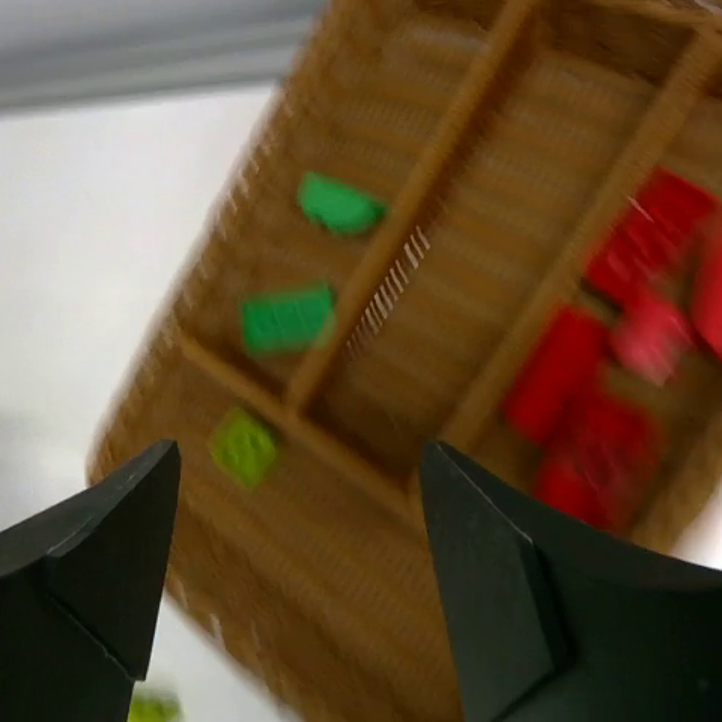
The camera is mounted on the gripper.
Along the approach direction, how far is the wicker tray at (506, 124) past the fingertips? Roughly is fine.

9 inches

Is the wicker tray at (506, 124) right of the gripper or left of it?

right

